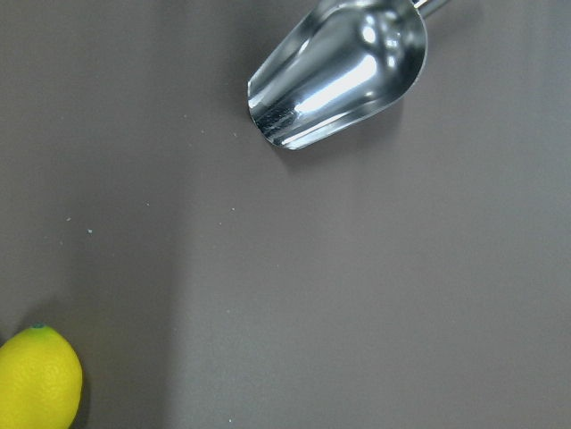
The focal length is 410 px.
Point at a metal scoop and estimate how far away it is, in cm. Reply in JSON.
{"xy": [351, 58], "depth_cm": 32.9}
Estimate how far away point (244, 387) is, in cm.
35.2
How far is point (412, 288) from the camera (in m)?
0.36
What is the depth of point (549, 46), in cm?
37.2
